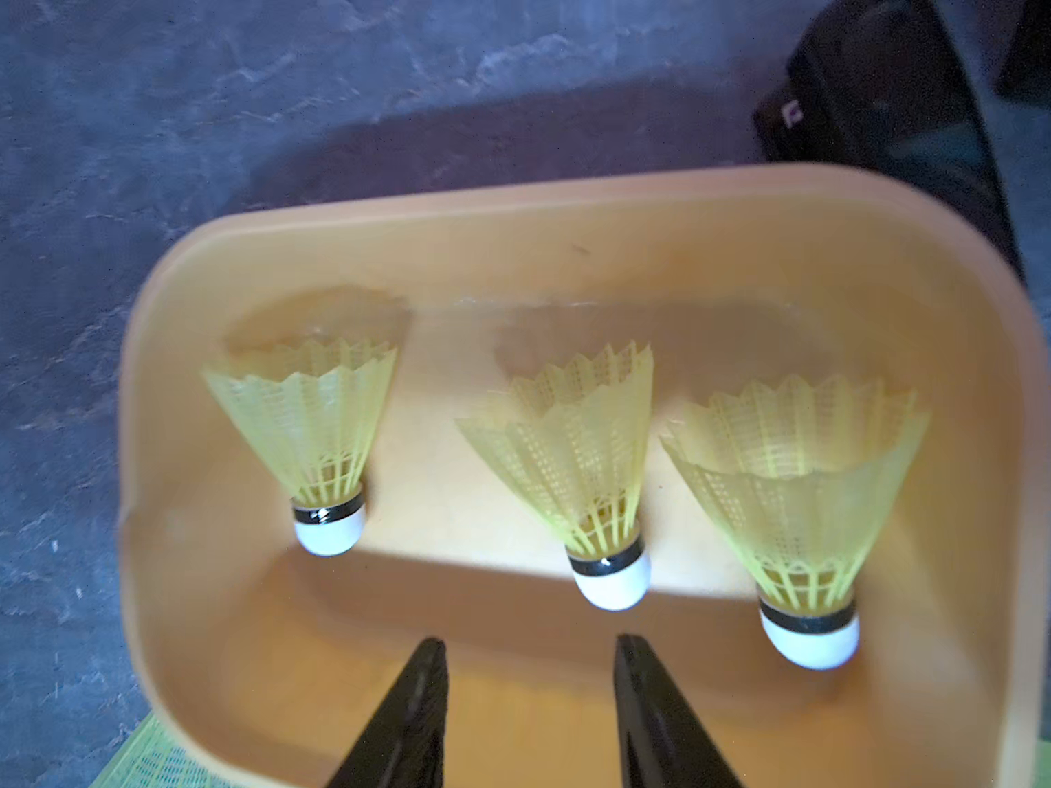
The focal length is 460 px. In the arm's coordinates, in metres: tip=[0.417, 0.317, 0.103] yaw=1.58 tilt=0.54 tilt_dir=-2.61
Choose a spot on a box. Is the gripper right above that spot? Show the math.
Box: at (520, 215)
Spot straight below the gripper: (582, 572)
Error right in the picture ~ -0.010 m
Error up in the picture ~ 0.096 m
Picture right, in the arm's axes = (cos(yaw), sin(yaw)) = (cos(1.58), sin(1.58)) = (-0.009, 1.000)
Picture up, in the arm's axes = (-sin(yaw), cos(yaw)) = (-1.000, -0.009)
Move = error right * picture right + error up * picture up = -0.010 * (-0.009, 1.000) + 0.096 * (-1.000, -0.009) = (-0.096, -0.011) m
New position = tip + move = (0.417, 0.317) + (-0.096, -0.011) = (0.321, 0.306) m
Length of the move = sqrt((-0.096)**2 + (-0.011)**2) = 0.097 m
Lined up (within 0.02 m)? 0.097 >= 0.02, so no
